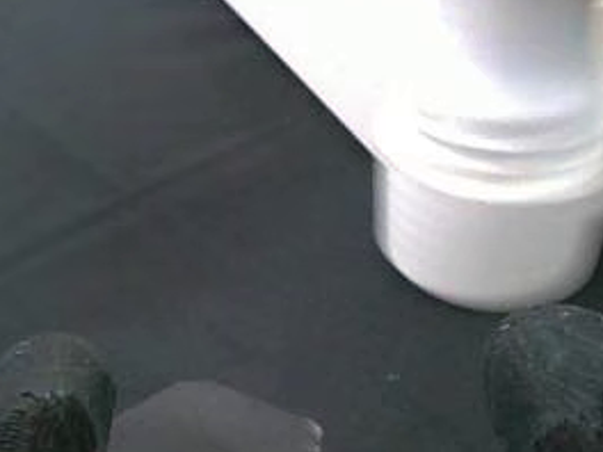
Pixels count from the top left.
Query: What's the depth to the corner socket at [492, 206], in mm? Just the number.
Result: 222
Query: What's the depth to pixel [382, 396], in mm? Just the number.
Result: 215
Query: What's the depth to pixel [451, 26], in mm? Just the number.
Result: 211
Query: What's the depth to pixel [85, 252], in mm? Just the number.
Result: 258
